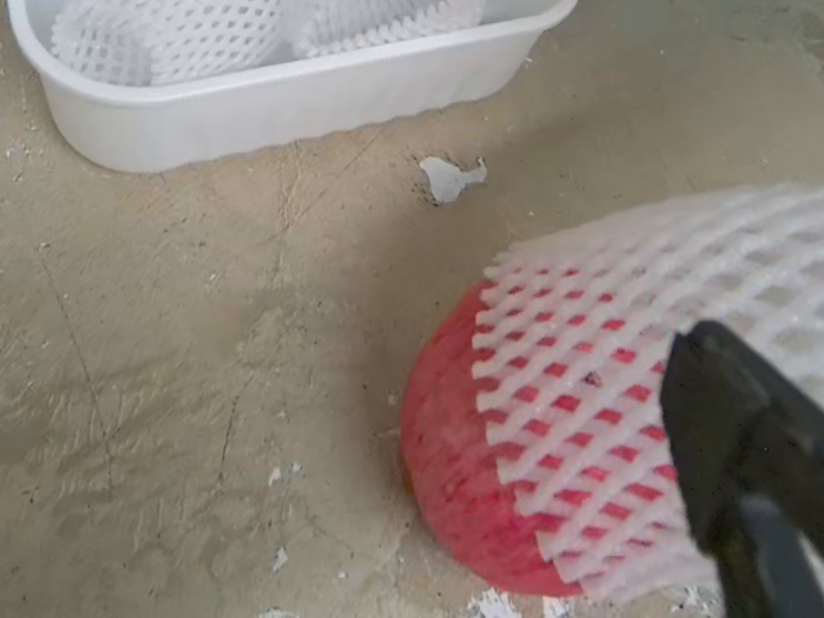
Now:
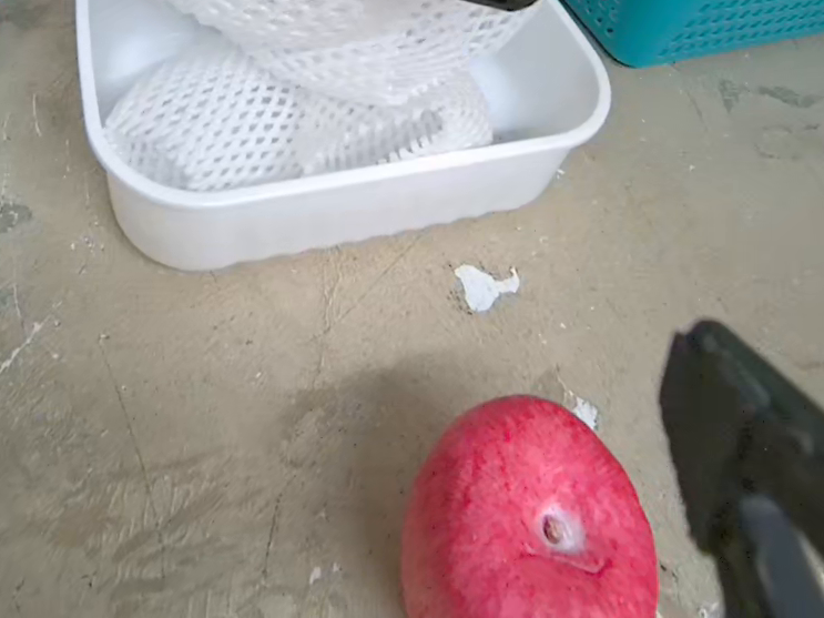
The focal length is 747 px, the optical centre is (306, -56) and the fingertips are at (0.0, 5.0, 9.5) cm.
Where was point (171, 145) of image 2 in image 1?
[137, 27]
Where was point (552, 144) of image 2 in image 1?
[524, 27]
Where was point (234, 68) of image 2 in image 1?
out of view
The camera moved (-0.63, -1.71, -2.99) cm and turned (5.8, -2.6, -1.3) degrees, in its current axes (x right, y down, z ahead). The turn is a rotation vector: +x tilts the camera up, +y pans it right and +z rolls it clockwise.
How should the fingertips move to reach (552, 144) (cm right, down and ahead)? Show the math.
In image 1: (524, 27)
Lens distortion: small, but non-square pixels can throw off triangulation
Depth by eye ≈ 32.0 cm
Right of the camera ≈ 10.6 cm
Down from the camera ≈ 8.0 cm
Offset = (right, down, depth) - fingertips = (10.6, 8.0, 32.0) - (0.0, 5.0, 9.5) = (10.6, 3.0, 22.5) cm
If I closed now, would that point be between the fingertips? no
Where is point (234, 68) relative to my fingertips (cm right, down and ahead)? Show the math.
In image 1: out of view, so can't triangulate
Depth by eye ≈ 32.9 cm
Right of the camera ≈ -3.2 cm
Down from the camera ≈ 5.1 cm
Offset = (right, down, depth) - fingertips = (-3.2, 5.1, 32.9) - (0.0, 5.0, 9.5) = (-3.2, 0.1, 23.4) cm
If I closed now, would that point be between the fingertips? no
